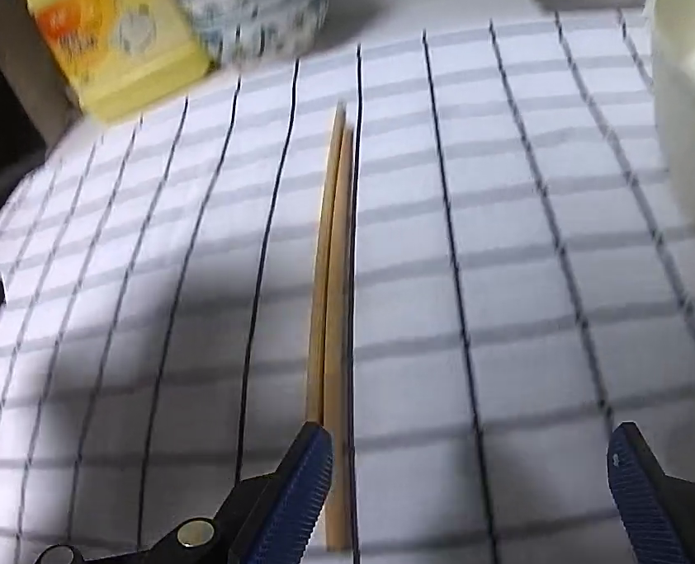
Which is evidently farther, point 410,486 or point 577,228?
point 577,228

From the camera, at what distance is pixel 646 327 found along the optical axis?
0.173m

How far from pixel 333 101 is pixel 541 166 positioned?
0.153m

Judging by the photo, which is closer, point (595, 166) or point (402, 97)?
point (595, 166)

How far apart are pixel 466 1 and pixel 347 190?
10.56 inches

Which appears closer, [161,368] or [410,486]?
[410,486]

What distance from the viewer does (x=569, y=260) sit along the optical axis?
203 millimetres

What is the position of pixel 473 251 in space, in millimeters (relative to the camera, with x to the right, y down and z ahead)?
(55, -14, 220)

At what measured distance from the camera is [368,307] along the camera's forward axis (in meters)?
0.218

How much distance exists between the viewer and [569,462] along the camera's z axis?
6.00 inches

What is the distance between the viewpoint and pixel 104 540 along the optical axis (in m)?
0.183

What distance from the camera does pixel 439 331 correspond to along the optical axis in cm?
20.0

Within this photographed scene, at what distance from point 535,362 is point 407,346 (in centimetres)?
5.1

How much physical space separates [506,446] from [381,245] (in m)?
0.112

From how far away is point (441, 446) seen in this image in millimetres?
171

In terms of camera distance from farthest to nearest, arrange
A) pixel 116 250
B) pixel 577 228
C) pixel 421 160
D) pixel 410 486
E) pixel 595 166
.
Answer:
pixel 116 250 → pixel 421 160 → pixel 595 166 → pixel 577 228 → pixel 410 486

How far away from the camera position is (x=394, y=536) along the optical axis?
156mm

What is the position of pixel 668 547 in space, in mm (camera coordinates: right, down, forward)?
(51, 45, 63)

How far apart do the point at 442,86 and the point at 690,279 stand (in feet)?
0.652

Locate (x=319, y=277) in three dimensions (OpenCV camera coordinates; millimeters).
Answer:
(-13, -2, 235)

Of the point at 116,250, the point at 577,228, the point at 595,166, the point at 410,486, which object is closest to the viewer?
the point at 410,486

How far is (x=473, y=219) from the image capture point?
23.2cm

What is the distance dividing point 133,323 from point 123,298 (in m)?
0.024
